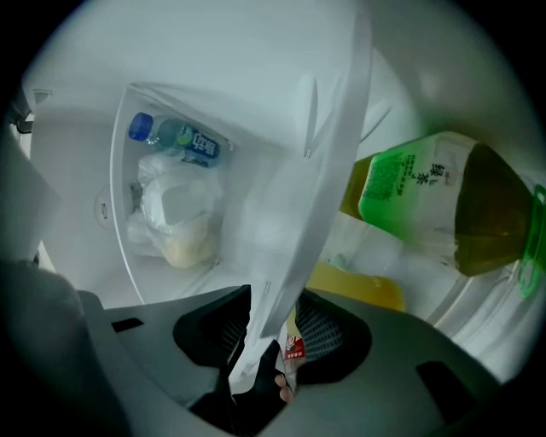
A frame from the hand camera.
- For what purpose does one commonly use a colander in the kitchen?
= Draining water from food
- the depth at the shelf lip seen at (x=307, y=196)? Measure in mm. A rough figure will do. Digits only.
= 317
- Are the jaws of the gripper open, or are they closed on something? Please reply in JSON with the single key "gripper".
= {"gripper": "closed"}
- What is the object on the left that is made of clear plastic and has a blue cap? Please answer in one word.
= Bottle
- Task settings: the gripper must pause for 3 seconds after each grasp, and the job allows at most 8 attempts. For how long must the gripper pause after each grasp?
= The gripper must pause for 3 seconds after each grasp.
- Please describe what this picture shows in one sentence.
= A black-tipped gripper holds the edge of a white panel in a pale storage space, with a small blue-capped bottle and a translucent plastic bag in a bin on the left and a large container of golden liquid with a green and white label on the right.
